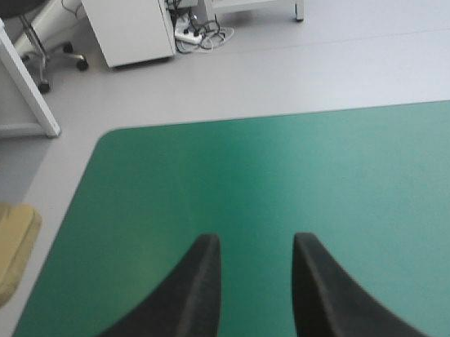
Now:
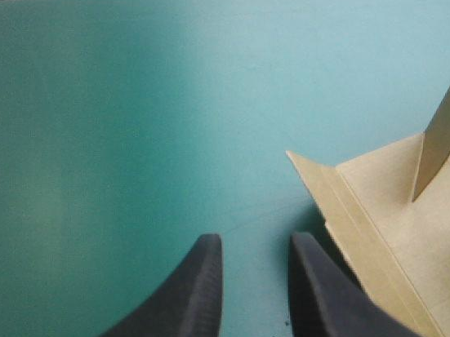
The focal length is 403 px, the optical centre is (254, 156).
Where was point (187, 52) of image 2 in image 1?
[290, 164]
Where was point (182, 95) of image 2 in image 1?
[287, 201]
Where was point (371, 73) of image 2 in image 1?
out of view
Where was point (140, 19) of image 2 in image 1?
[252, 137]
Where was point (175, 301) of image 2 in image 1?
on the gripper
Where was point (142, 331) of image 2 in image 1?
on the gripper
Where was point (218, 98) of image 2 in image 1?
[316, 204]
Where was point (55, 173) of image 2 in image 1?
hidden
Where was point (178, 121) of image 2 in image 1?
[284, 224]
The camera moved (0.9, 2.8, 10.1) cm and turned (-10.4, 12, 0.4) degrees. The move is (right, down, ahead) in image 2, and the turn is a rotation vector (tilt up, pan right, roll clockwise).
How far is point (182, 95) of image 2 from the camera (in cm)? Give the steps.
In image 1: (287, 201)
Lens distortion: small
Without the rotation = (287, 201) rotated by (10.4, -12, -0.4) degrees = (202, 127)
Disparity in y = 127 - 95 = 32 px
Pixels from centre = 127 - 156 = -29 px
Depth = (focal length * move down - pixels from centre * move ahead) / disparity = (403 * 2.8 - (-29) * 10.1) / 32 = (1128.4 - (-292.9)) / 32 = 1421.3 / 32 = 44.4 cm
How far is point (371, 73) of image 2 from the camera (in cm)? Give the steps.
In image 1: out of view, so can't triangulate
Depth ~ 47.4 cm
